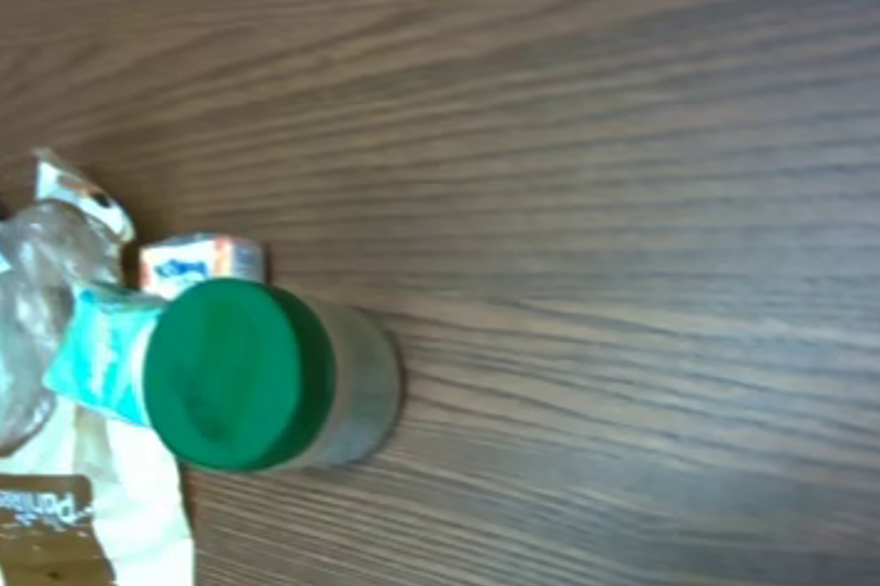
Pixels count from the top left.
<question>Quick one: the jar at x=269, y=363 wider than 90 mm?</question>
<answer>no</answer>
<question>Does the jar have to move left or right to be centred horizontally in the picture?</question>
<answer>right</answer>
